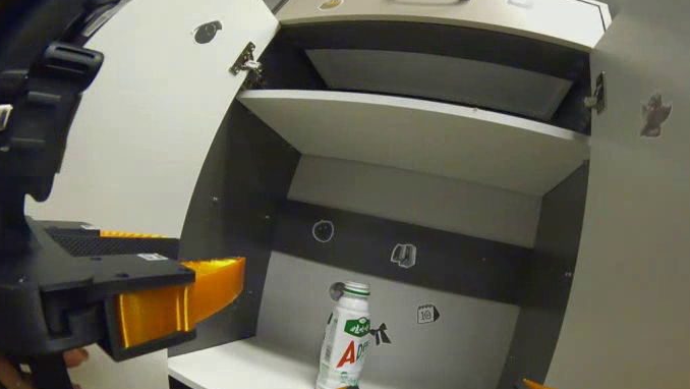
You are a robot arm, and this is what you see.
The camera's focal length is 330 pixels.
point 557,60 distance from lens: 14.1 inches
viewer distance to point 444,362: 18.3 inches
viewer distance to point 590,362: 6.2 inches
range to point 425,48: 17.9 inches
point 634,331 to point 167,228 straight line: 18.6 inches
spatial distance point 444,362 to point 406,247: 9.4 inches
